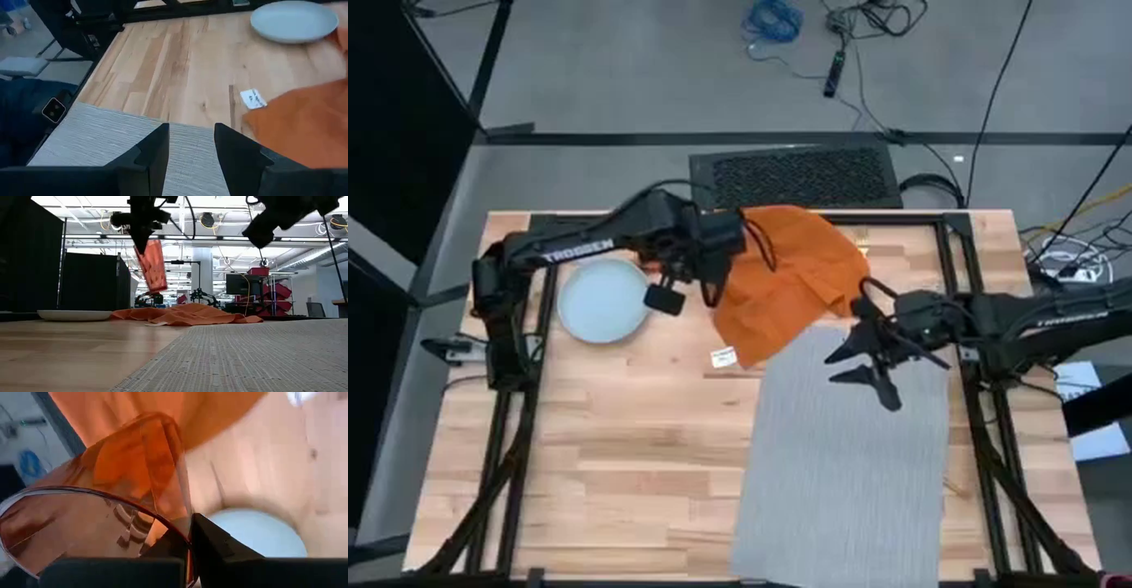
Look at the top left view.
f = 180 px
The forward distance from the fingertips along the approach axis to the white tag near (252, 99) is 22.6cm.
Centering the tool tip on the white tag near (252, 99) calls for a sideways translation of 14.2cm right.
